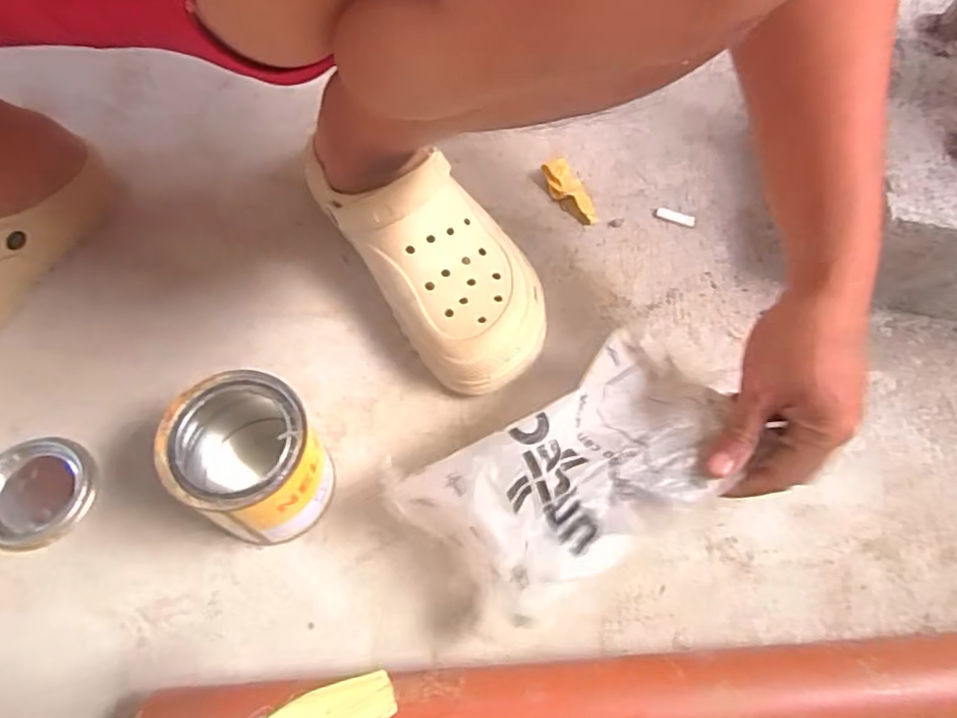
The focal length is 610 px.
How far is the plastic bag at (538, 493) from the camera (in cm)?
38.1
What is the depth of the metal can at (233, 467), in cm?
39.6
